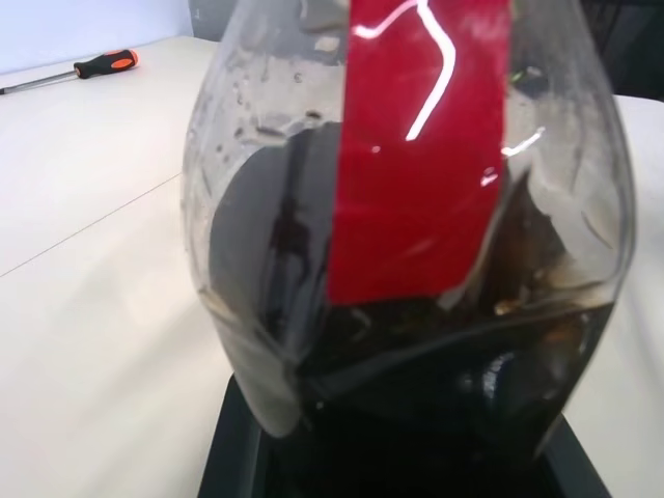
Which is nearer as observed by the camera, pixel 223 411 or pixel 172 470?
pixel 223 411

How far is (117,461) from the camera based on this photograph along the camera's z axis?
148mm

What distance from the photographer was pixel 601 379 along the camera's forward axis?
178mm

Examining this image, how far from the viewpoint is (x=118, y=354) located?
0.609 feet

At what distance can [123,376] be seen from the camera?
17.7cm

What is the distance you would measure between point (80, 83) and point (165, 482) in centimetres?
56.5

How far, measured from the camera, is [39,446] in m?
0.151

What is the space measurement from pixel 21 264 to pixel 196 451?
0.550ft

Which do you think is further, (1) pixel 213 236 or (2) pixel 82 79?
(2) pixel 82 79

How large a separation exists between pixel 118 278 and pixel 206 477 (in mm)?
194

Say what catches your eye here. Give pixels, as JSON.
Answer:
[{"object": "dark drink", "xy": [436, 406]}]

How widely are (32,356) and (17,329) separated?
2.3 cm

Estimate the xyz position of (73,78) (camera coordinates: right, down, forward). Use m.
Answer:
(-0.353, -0.240, 0.550)

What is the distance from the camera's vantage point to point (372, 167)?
11.4cm

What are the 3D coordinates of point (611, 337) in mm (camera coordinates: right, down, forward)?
(123, 37, 178)

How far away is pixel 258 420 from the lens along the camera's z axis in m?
0.067

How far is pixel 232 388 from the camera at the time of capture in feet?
0.257

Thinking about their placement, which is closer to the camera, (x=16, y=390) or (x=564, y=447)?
(x=564, y=447)
